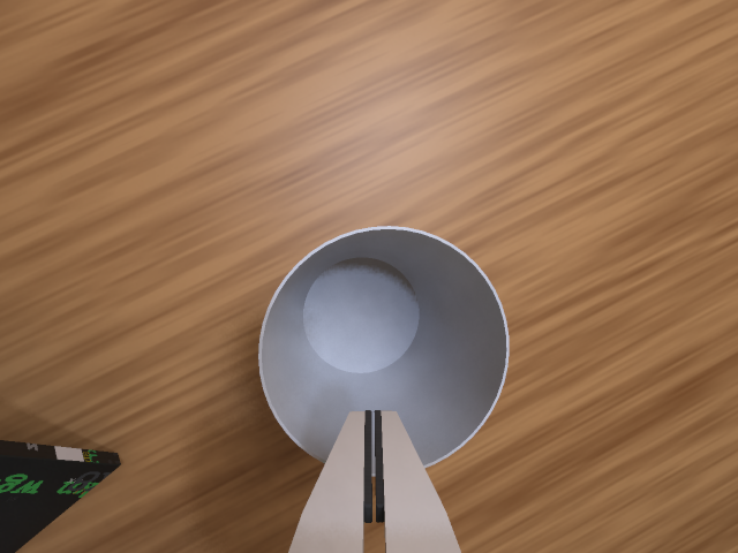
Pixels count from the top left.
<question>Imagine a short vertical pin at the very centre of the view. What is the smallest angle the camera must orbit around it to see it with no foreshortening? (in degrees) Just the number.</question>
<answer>82</answer>
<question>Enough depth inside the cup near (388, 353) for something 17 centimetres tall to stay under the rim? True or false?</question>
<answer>False</answer>
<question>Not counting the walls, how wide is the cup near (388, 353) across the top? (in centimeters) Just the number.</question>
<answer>9</answer>
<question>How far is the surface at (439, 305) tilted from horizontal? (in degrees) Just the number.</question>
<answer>78</answer>
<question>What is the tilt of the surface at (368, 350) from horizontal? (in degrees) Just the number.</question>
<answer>0</answer>
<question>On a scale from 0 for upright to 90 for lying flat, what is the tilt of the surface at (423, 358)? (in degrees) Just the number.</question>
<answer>13</answer>
